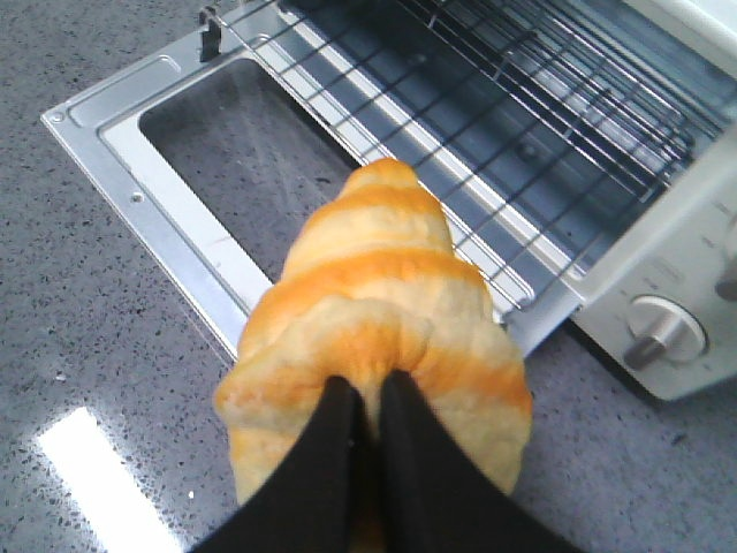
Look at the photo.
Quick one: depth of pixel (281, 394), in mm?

119mm

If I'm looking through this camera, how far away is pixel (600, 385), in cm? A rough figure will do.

33cm

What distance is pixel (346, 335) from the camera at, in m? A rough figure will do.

0.12m

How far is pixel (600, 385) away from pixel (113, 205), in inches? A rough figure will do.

12in

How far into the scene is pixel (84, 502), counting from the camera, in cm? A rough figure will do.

28cm

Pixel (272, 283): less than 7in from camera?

No

